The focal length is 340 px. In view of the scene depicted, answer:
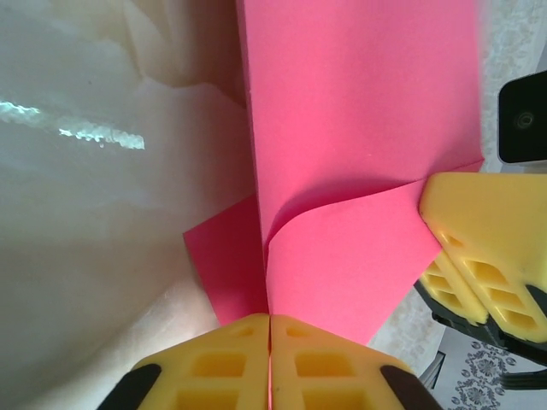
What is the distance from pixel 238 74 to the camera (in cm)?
9.2

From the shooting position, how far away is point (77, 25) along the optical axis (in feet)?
0.200

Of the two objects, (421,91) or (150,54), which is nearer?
(150,54)

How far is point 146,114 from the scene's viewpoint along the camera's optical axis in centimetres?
7.6

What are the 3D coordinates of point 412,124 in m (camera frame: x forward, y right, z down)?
(0.104, 0.045, -0.026)

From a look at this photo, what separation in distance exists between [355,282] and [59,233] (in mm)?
83

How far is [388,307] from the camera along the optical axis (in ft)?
0.385

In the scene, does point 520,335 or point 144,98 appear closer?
point 144,98

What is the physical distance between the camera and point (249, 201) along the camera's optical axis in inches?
4.29

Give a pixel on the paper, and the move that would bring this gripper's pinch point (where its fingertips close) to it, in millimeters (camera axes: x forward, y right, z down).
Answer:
(359, 128), offset (3, 25, -57)

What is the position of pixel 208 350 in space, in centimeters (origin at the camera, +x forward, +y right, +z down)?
(7.0, -1.2, 3.0)

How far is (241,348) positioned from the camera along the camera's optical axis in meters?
0.070

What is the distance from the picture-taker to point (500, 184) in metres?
0.087

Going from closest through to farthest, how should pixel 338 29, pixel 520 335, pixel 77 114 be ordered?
1. pixel 77 114
2. pixel 338 29
3. pixel 520 335

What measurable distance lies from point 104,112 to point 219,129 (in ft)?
0.102

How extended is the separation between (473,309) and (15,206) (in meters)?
0.140

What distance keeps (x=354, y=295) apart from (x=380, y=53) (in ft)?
0.243

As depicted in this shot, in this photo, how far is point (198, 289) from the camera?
0.104 meters
